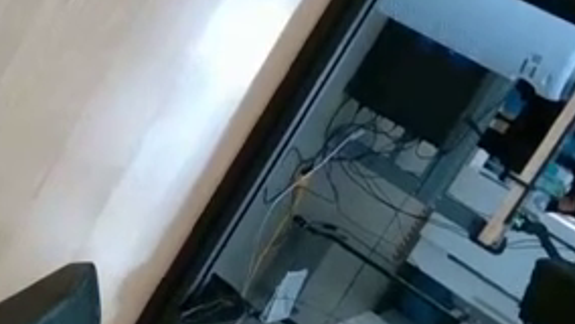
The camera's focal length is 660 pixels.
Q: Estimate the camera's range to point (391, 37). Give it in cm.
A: 293.9 centimetres
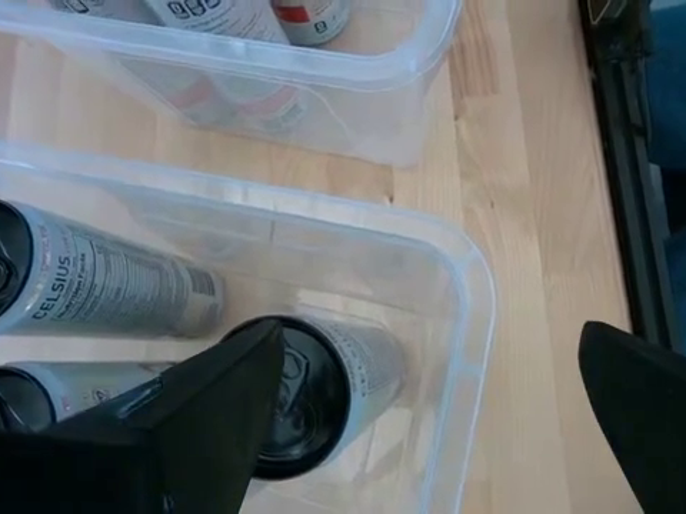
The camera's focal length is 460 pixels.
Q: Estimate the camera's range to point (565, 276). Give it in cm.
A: 29.6 centimetres
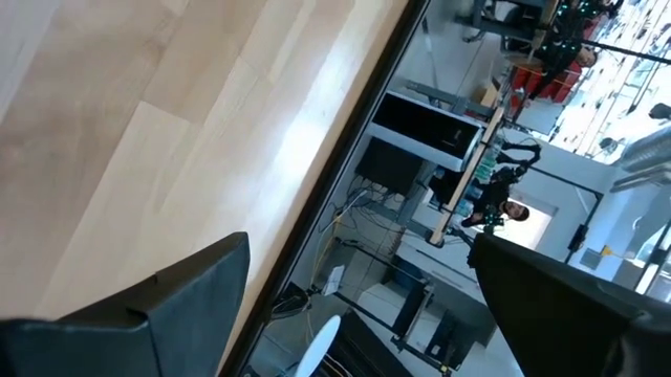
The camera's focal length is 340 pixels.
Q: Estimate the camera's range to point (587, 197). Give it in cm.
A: 333.6 centimetres
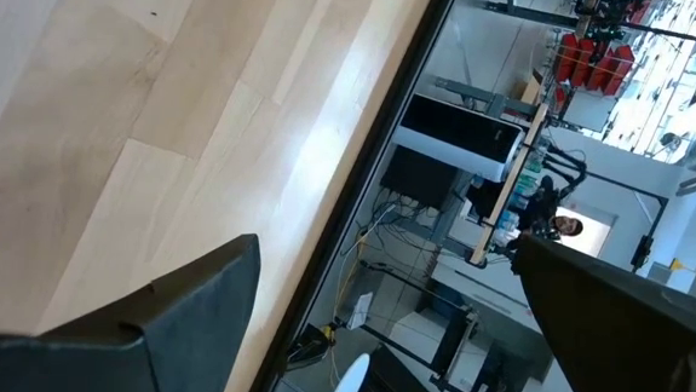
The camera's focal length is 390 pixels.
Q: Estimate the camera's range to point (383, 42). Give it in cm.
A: 36.0 centimetres
